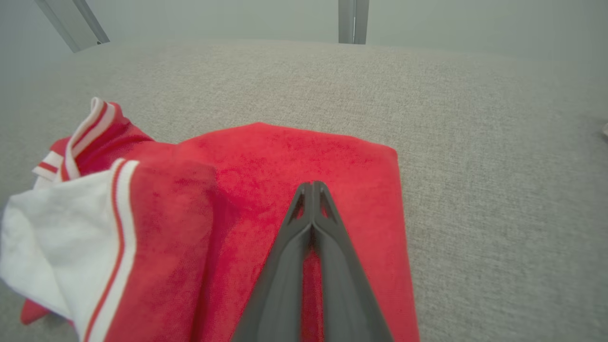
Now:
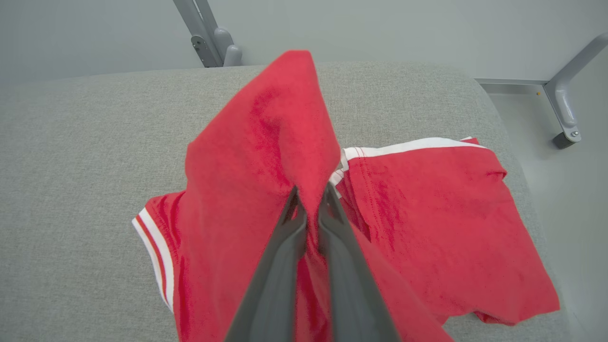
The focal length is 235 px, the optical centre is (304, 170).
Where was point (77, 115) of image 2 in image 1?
[258, 48]
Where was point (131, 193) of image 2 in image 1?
[322, 101]
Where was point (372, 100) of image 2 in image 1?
out of view
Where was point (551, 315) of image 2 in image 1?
out of view
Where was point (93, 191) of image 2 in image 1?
[275, 93]
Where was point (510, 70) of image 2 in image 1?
out of view
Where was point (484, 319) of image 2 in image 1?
out of view
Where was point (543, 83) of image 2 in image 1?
out of view
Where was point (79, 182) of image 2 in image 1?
[259, 85]
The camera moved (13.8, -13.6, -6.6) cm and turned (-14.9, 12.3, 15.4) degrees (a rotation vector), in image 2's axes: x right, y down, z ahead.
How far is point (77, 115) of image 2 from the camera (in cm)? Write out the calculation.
Same point in image 1: (258, 48)
Lens distortion: too large to triangulate
Depth by eye ~ 31.4 cm
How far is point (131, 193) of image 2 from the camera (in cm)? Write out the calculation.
Same point in image 1: (322, 101)
Lens distortion: small
With the camera's turn undone = (322, 101) rotated by (14.9, -12.3, -15.4) degrees = (240, 31)
Parallax in y = 31 - 193 = -162 px
Pixels from centre = 31 - 170 = -139 px
Depth = (focal length * move down - pixels from centre * move ahead) / parallax = (235 * (-13.6) - (-139) * (-6.6)) / (-162) = (-3196 - 917.4) / (-162) = -4113.4 / (-162) = 25.4 cm
